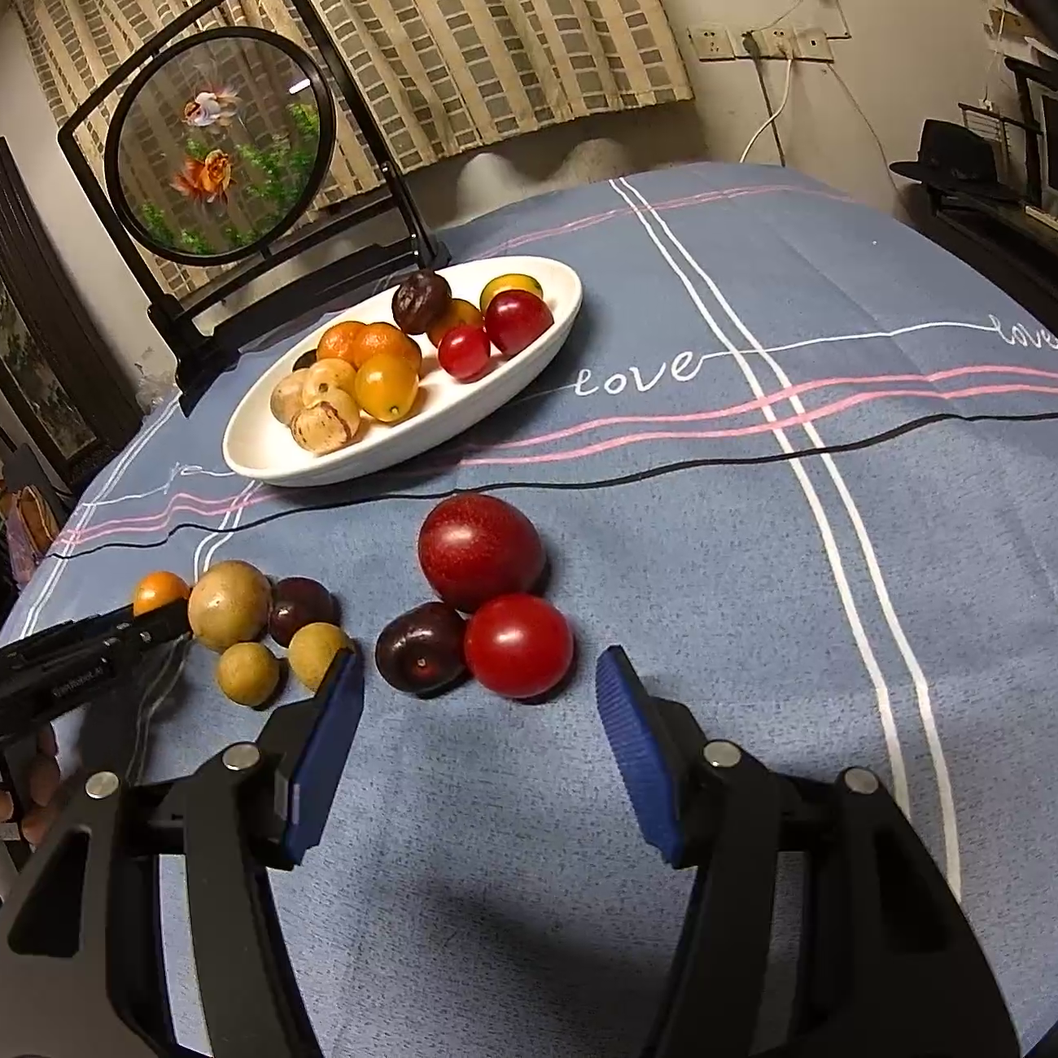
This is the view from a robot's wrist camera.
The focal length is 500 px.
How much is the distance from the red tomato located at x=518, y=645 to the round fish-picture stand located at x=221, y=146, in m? The distance is about 0.583 metres.
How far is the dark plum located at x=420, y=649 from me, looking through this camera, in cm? The camera is 15.3 centimetres from the dark plum located at x=420, y=649.
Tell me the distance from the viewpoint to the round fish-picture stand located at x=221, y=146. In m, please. I'd estimate 0.366 metres.
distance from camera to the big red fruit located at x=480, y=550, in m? Its depth is about 0.152 metres.
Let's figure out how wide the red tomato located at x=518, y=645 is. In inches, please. It measures about 1.2 inches.
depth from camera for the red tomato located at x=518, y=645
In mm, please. I'd estimate 135 millimetres.
